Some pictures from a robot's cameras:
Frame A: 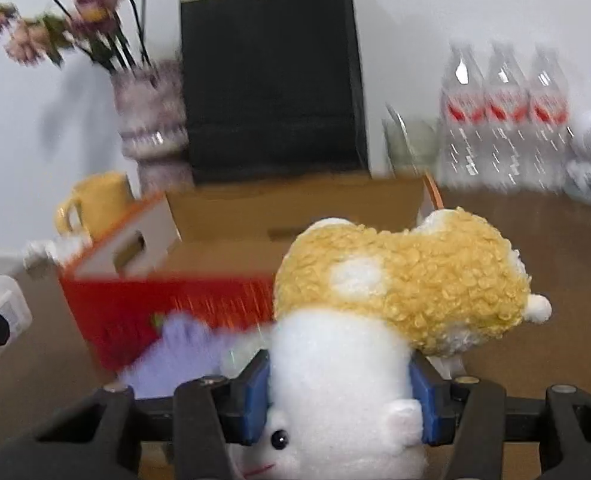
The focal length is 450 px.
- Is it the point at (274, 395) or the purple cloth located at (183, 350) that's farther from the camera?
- The purple cloth located at (183, 350).
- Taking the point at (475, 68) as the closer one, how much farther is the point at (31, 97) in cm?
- Roughly 28.5 centimeters.
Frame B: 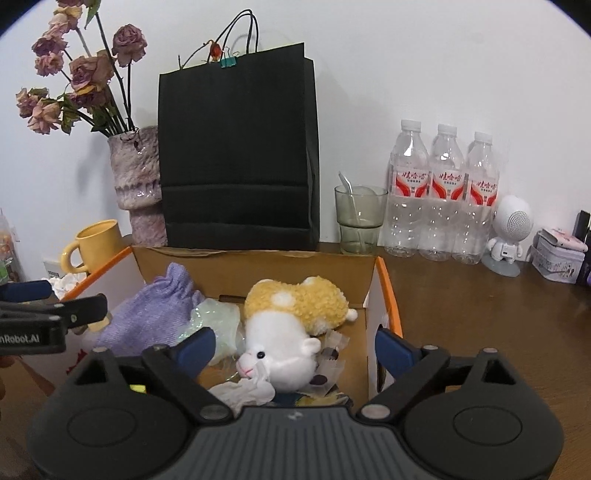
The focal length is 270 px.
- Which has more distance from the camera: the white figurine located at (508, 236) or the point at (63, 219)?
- The point at (63, 219).
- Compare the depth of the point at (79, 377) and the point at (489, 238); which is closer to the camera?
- The point at (79, 377).
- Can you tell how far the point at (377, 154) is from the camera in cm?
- Roughly 42.4 centimeters.
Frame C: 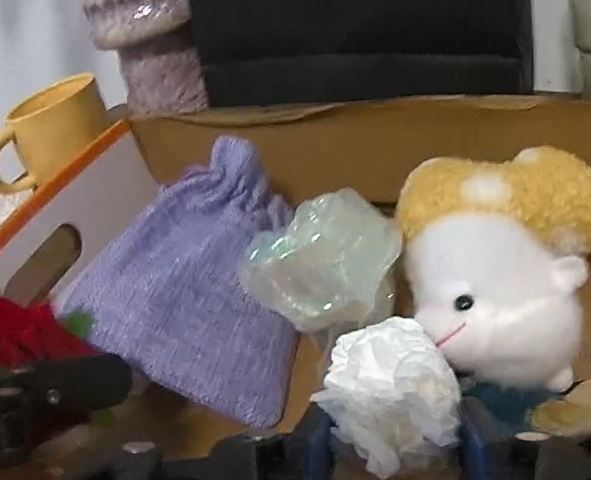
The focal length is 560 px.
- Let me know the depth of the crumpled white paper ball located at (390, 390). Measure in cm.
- Roughly 12.6 centimeters.
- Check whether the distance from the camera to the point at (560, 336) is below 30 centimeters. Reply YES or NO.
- YES.
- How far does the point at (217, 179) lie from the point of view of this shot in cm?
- Roughly 28.2 centimeters.
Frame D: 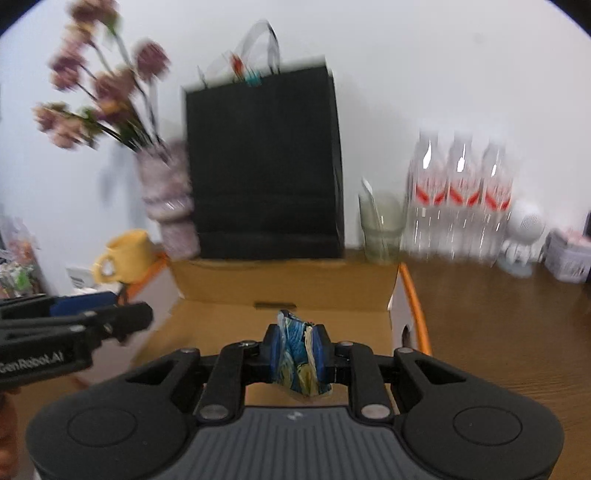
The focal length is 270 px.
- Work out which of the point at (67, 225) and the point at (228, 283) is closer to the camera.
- The point at (228, 283).
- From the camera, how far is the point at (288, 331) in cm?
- Roughly 12.6 centimeters.
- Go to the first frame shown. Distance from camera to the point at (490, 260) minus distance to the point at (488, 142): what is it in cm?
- Roughly -45.0 centimeters.
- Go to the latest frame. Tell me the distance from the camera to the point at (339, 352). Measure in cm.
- Roughly 9.9 centimeters.
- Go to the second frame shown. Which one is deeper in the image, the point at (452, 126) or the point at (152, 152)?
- The point at (152, 152).
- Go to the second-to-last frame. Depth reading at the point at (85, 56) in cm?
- Roughly 68.1 centimeters.
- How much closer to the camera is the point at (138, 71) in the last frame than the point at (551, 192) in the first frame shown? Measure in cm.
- 28.8 centimeters.
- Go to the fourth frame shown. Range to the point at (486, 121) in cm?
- Roughly 34.2 centimeters.
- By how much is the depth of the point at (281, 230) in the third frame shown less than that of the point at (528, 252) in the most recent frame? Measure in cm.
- 14.7 centimeters.
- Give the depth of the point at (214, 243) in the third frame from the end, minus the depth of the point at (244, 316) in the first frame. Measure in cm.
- 10.8 centimeters.
